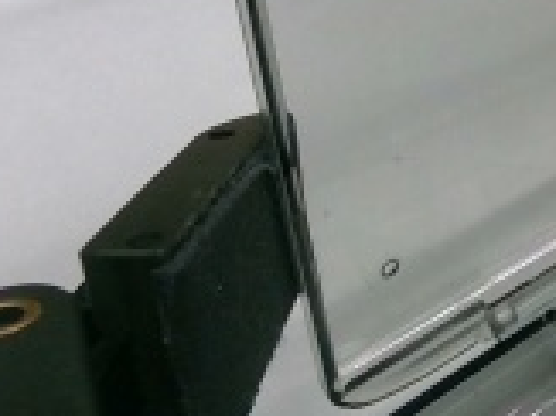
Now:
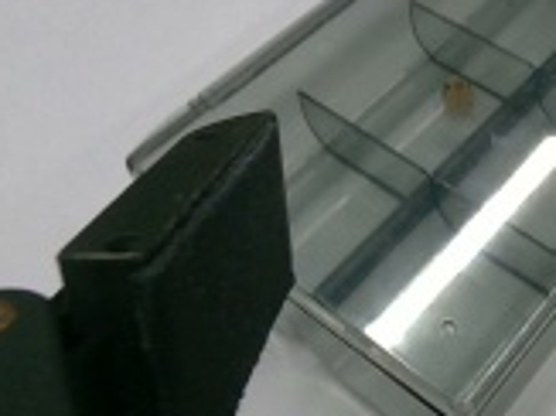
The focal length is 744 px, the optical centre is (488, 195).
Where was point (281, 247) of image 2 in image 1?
on the gripper
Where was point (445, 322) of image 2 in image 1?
out of view
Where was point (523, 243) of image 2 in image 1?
out of view
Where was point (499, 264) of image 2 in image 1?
out of view
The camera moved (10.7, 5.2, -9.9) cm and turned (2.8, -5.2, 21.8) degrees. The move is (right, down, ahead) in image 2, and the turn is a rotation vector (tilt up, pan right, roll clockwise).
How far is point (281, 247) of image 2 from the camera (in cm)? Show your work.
Same point in image 1: it moves with the camera, so can't triangulate
Depth by eye ≈ 10.4 cm
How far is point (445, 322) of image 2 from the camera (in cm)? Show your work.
Same point in image 1: out of view, so can't triangulate
Depth by eye ≈ 23.2 cm
